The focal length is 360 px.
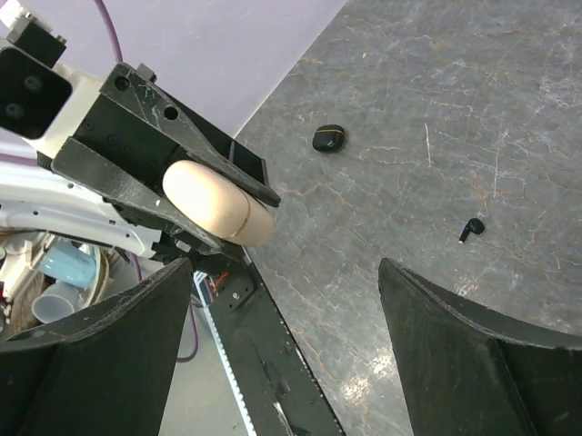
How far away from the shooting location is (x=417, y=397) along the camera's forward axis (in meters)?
0.106

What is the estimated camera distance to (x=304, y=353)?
474 millimetres

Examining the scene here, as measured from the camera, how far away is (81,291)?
2.746 ft

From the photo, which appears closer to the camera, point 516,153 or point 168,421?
point 516,153

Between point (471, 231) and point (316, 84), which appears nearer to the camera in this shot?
point (471, 231)

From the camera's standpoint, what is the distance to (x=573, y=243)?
334 mm

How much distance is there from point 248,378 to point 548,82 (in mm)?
536

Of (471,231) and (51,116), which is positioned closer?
(51,116)

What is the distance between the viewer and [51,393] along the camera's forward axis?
61 mm

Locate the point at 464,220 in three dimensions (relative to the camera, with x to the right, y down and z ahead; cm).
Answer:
(20.0, 0.2, 40.5)

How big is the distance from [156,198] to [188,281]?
0.191ft

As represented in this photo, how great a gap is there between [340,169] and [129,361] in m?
0.484

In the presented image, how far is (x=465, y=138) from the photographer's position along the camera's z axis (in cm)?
43.9

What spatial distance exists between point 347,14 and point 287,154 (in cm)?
30.0

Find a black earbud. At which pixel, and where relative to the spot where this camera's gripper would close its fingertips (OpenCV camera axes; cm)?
(470,229), offset (20.3, -0.9, 24.3)

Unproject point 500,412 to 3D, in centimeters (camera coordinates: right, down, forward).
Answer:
(4.0, 3.6, 6.6)

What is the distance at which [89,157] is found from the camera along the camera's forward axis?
0.194 metres

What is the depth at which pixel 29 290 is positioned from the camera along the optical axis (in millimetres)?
1217
